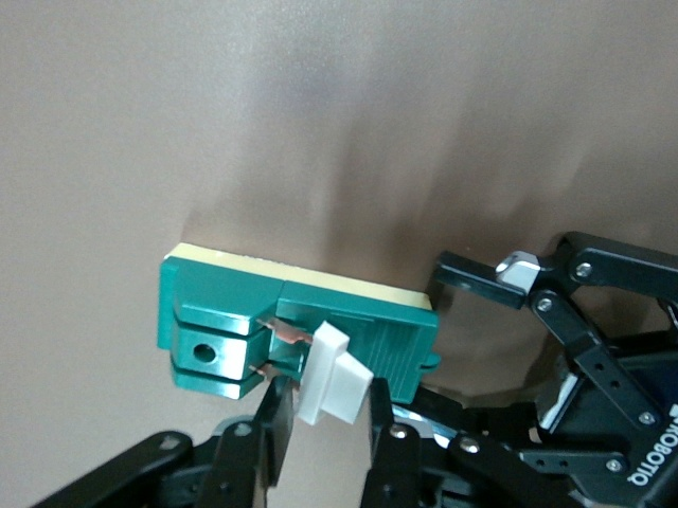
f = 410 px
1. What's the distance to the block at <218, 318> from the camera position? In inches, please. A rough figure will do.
6in.
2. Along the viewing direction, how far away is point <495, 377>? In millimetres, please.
209mm.
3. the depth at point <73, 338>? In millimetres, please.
209mm.
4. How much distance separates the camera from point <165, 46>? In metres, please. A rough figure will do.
0.16m.
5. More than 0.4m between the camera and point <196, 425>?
No.
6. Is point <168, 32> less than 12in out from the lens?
Yes.
